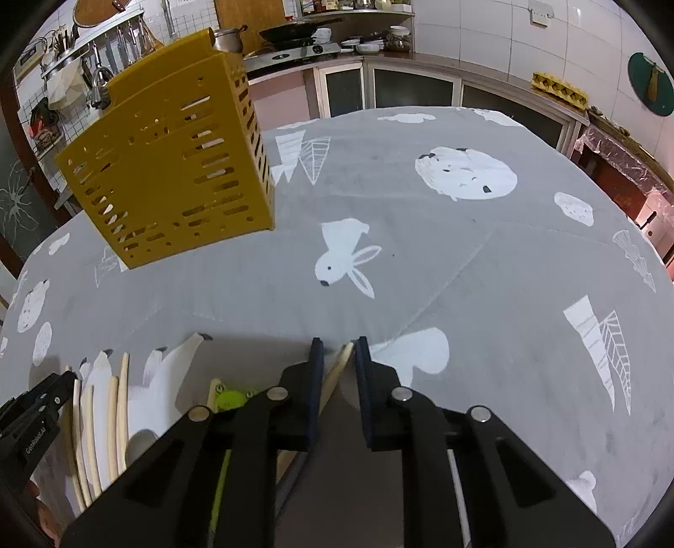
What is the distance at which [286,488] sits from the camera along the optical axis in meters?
0.086

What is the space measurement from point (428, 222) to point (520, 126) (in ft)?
1.123

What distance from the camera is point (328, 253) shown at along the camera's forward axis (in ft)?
0.537

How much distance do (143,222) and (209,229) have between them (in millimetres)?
57

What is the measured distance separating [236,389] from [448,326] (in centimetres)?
11.5

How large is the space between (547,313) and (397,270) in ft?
0.337

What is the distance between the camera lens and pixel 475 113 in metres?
0.312

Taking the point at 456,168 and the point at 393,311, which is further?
the point at 456,168

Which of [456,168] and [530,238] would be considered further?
[456,168]

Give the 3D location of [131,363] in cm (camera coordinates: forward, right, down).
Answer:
(12.6, -13.9, 5.8)

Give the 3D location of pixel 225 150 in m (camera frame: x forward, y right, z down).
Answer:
(0.135, -0.069, -0.077)

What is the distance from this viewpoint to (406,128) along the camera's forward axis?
266 millimetres

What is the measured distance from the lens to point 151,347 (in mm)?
133

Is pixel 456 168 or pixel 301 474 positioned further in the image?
pixel 456 168

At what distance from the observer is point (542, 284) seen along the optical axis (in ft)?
0.436

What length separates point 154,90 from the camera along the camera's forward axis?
90 millimetres

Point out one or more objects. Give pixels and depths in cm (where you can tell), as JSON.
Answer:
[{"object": "stove", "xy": [303, 47]}, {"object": "table", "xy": [464, 261], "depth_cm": 15.0}, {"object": "slanted chopstick", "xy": [332, 382], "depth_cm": 11.7}, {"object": "green frog-handled utensil", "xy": [231, 397], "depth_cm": 10.7}, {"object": "yellow slotted utensil holder", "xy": [169, 169], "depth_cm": 13.1}]

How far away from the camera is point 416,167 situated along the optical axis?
0.703 ft
